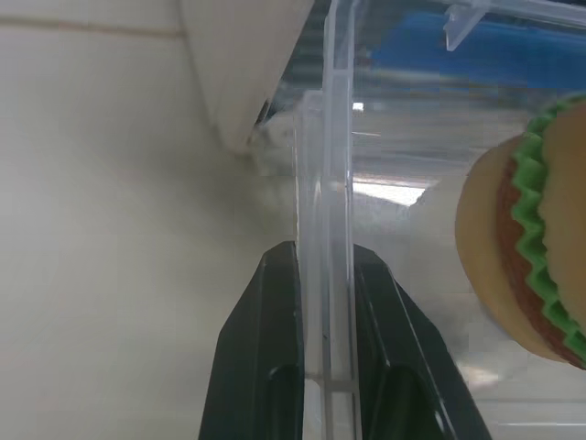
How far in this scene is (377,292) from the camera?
0.072 meters

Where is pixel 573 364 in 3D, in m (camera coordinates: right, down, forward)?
(0.078, 0.040, 0.099)

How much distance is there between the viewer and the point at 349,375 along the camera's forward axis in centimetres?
7.1

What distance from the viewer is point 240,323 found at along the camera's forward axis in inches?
2.60

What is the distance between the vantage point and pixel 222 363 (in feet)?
0.199

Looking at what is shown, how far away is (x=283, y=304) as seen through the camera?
0.220ft

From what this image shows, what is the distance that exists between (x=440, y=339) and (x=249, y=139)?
0.462ft

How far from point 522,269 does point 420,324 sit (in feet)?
0.180

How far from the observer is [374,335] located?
6.4 cm

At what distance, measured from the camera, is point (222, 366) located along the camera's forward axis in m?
0.060

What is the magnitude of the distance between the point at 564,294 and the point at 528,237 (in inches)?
0.62

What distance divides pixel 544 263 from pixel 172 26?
23.4 cm

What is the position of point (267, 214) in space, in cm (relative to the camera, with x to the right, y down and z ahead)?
(-1.3, -0.4, 19.1)

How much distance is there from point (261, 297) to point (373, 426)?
0.031 m

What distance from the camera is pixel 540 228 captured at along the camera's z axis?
9.1cm

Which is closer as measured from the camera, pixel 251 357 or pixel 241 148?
pixel 251 357

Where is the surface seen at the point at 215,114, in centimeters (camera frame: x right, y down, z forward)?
(-4.2, -5.8, 19.4)

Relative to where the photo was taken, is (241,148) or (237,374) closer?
(237,374)

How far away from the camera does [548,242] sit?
3.54 inches
